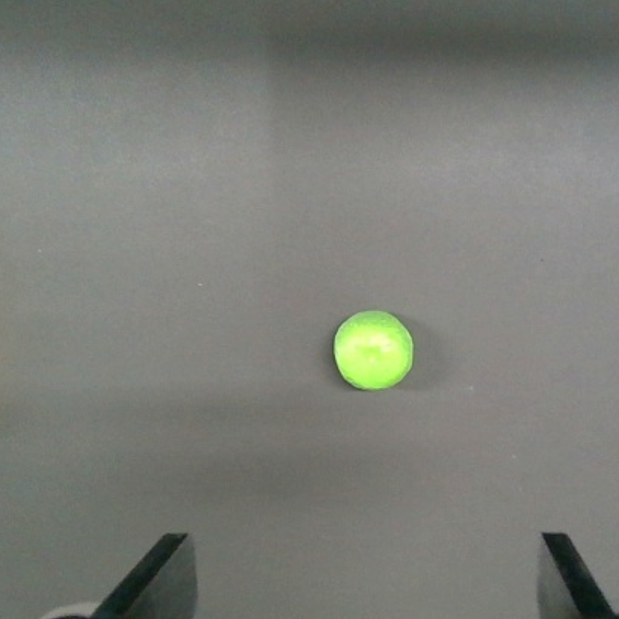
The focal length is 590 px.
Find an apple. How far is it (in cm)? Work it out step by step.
Position in the image: (373, 352)
Endpoints: (332, 350), (414, 350)
Span in pixels = 414 - 332 = 82 px
Real span: about 7.4 cm
Depth = focal length * real span / span in pixels = 590 * 7.4 / 82 = 53.2 cm
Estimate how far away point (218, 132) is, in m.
0.556
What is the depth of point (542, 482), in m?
0.615
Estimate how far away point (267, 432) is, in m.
0.611
